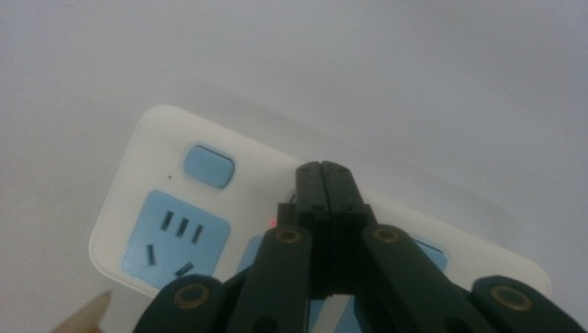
Prompt: Can I get the width of the blue switch button (inches)?
Response: approx. 0.5 in

Prompt: Can u tell how long the blue switch button is
Report lengths in inches.
Response: approx. 0.7 in

Prompt: How far does the camera sit from the blue switch button (inches)?
Response: approx. 4.4 in

